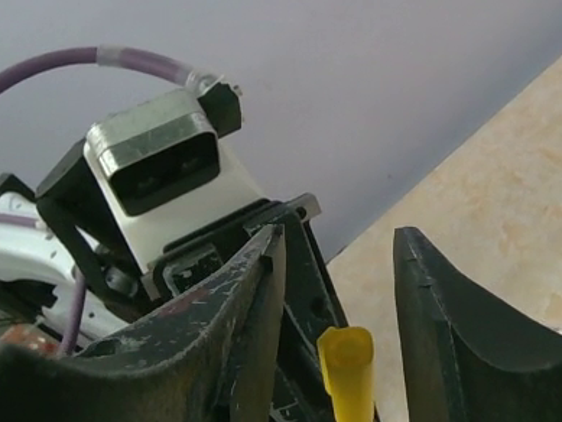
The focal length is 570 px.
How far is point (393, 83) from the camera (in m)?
0.85
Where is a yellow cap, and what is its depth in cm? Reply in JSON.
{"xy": [346, 349], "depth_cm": 13.4}
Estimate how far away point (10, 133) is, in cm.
70.4
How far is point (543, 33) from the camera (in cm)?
90.6
